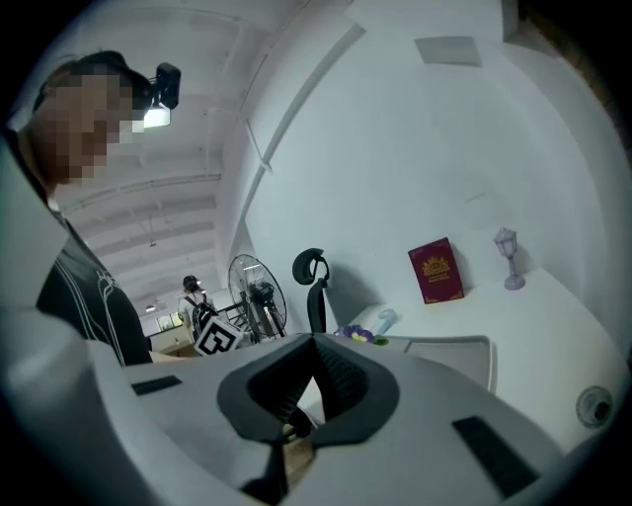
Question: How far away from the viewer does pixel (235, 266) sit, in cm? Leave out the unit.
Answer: 123.5

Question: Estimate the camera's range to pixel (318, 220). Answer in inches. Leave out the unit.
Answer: 35.4

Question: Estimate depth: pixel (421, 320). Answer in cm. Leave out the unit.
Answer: 41.8

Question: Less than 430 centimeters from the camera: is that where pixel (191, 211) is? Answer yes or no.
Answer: Yes

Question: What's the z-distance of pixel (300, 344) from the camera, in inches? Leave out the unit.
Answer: 3.7

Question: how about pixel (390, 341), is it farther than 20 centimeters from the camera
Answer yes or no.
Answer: Yes

